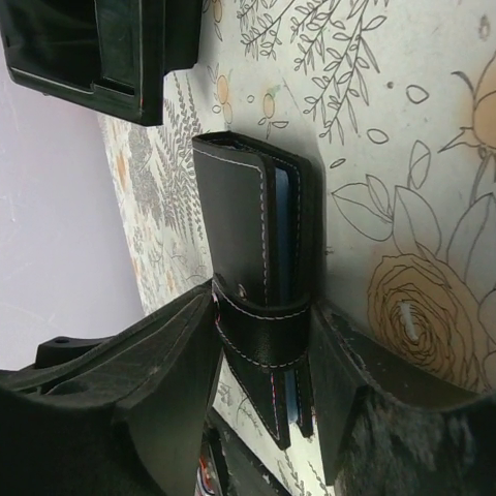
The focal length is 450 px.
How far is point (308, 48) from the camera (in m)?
0.122
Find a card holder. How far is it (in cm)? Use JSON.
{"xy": [257, 185], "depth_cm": 12.5}
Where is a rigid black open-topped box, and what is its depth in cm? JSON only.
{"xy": [121, 54], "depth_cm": 17.0}
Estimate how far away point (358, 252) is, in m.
0.123
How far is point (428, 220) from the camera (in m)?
0.096
